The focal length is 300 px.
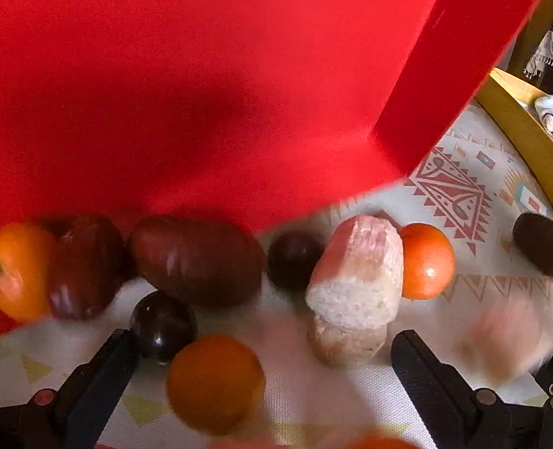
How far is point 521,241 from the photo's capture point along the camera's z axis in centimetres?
14.0

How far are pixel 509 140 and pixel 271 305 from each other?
0.987 ft

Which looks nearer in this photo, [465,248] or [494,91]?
[465,248]

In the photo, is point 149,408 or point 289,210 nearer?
point 149,408

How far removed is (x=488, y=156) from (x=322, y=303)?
0.739 ft

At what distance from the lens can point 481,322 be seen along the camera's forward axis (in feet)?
0.378

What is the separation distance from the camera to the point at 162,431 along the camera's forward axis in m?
0.084

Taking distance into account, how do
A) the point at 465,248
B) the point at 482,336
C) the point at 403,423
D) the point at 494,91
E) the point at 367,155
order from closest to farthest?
the point at 403,423 < the point at 482,336 < the point at 465,248 < the point at 367,155 < the point at 494,91

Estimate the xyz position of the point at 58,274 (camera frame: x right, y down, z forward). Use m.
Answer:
(-0.079, 0.017, 0.086)

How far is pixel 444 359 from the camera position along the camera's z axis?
0.105m

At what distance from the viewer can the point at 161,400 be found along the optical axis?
9.3 cm

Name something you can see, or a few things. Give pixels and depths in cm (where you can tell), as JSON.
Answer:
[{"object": "larger date", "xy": [197, 260], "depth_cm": 9.4}, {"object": "pale chunk", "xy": [357, 276], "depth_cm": 8.1}, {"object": "red tray", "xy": [169, 63]}, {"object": "dark date", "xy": [85, 268], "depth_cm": 9.1}, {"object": "orange", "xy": [427, 260], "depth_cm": 10.8}]

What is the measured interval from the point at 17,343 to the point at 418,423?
186mm

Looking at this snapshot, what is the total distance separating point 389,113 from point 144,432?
7.93 inches

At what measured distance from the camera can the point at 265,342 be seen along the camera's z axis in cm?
11.0

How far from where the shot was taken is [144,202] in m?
0.135

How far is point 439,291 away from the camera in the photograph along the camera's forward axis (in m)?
0.111

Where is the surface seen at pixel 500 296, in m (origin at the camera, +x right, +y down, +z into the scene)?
(0.121, 0.036, 0.124)
